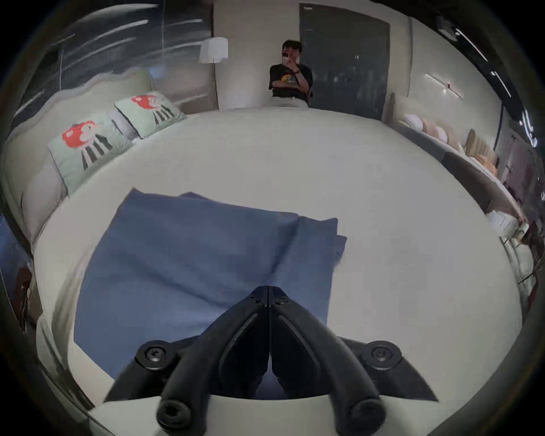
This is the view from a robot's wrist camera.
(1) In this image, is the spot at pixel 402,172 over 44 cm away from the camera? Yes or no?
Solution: No
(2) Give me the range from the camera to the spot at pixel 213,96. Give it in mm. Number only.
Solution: 1968
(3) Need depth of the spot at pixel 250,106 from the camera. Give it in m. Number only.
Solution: 2.165
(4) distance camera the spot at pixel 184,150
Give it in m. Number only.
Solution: 0.355
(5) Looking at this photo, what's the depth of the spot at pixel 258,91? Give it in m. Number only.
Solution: 1.979
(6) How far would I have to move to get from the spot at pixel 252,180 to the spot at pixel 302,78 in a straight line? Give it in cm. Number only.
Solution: 157.9
